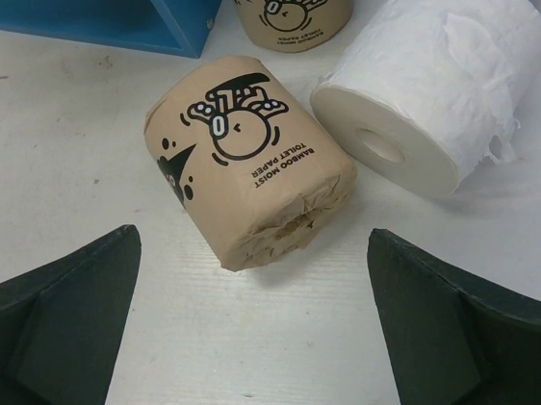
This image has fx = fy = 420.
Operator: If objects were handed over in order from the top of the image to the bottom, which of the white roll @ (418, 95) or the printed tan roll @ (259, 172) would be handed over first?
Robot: the white roll
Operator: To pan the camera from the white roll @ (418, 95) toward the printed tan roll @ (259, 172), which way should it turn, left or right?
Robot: left
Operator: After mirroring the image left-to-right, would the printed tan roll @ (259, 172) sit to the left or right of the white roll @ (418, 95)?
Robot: right
